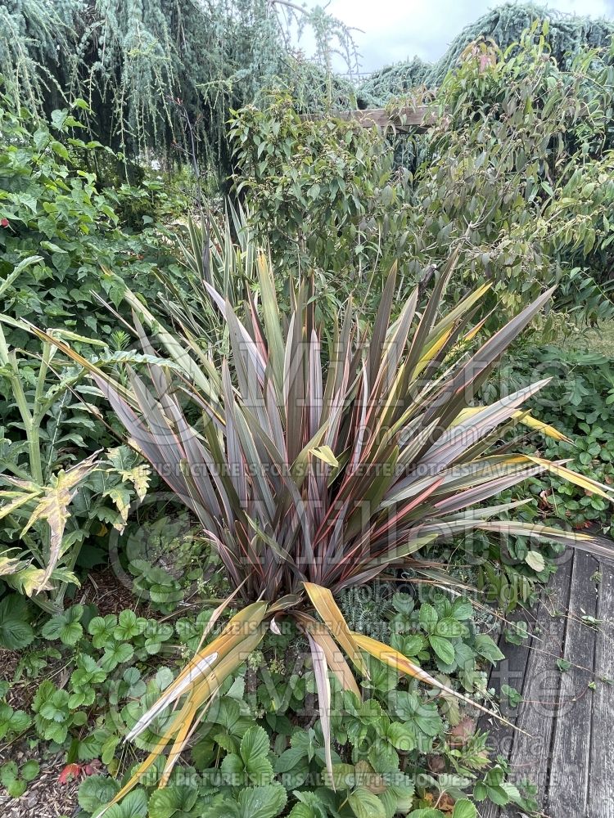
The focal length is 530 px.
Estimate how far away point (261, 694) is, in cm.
142.2
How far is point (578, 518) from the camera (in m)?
2.17
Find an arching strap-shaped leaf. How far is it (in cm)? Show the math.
Pixel: (323, 699)
Edges: (307, 631), (333, 789)
Span in the image = √((333 − 307)² + (789 − 631)²) = 160 px
Real span ≈ 37.8 cm
Distance from the camera = focal length × real span ÷ span in the image = 530 × 37.8 ÷ 160 = 125.2 cm
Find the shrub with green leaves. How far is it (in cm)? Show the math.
Pixel: (319, 194)
Edges: (244, 109), (401, 266)
Span in the image = √((401 − 244)² + (266 − 109)²) = 222 px
Real span ≈ 93.4 cm
Distance from the camera = focal length × real span ÷ span in the image = 530 × 93.4 ÷ 222 = 223.0 cm
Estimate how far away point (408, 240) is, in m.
2.19
